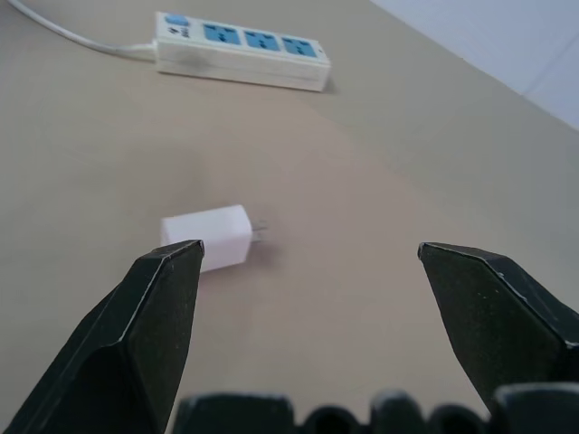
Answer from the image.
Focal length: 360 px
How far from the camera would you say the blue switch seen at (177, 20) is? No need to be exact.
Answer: Its depth is about 34 cm.
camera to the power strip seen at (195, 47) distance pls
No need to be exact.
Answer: Close to 33 cm.
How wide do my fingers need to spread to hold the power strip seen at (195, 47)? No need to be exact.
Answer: It's about 6 cm across.
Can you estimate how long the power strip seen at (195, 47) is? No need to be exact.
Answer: 17 cm.
